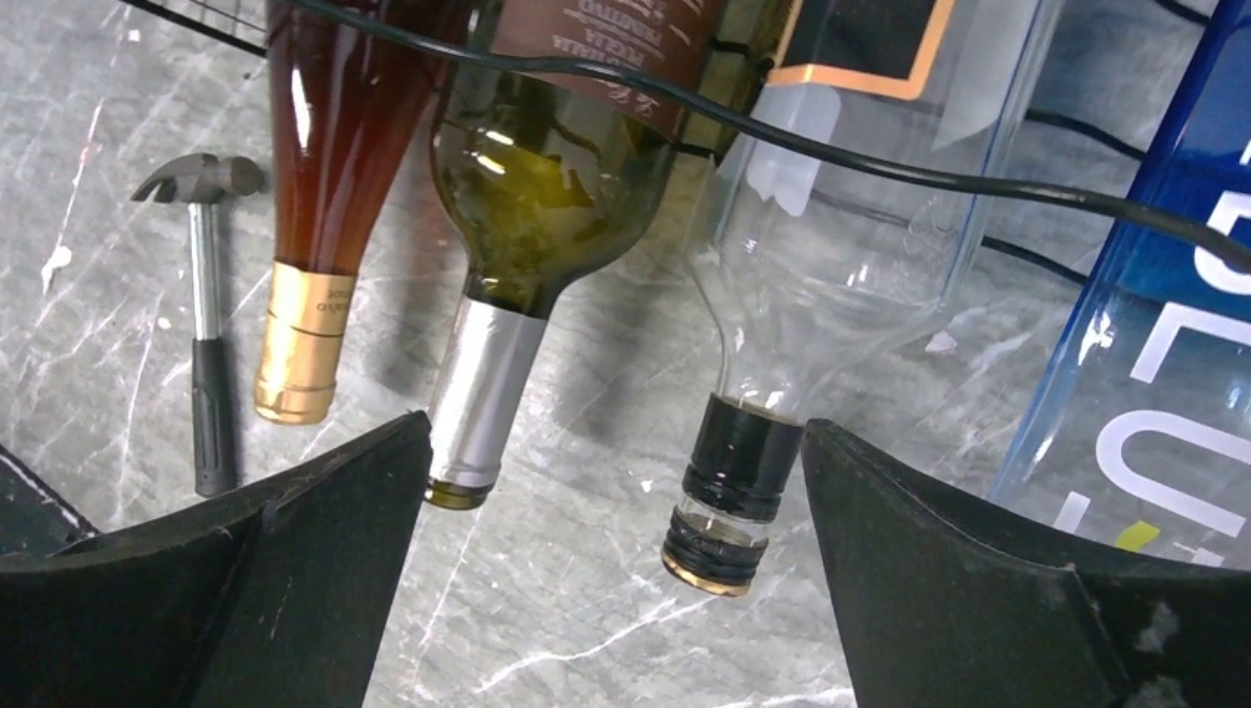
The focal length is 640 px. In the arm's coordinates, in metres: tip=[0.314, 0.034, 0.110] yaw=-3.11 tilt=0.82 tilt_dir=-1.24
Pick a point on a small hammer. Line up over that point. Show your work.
Small hammer: pixel (193, 180)
Spot straight below the gripper: (703, 375)
Error right in the picture ≈ -0.235 m
Error up in the picture ≈ 0.082 m
Picture right, in the arm's axes = (cos(yaw), sin(yaw)) = (cos(-3.11), sin(-3.11)) = (-1.000, -0.032)
Picture up, in the arm's axes = (-sin(yaw), cos(yaw)) = (0.032, -1.000)
Move = error right · picture right + error up · picture up = -0.235 · (-1.000, -0.032) + 0.082 · (0.032, -1.000) = (0.238, -0.074) m
Target = tip + move = (0.314, 0.034) + (0.238, -0.074) = (0.552, -0.040) m
Length of the move = √(0.238² + (-0.074)²) = 0.249 m
Lined up already (within 0.02 m)? 0.249 ≥ 0.02, so no
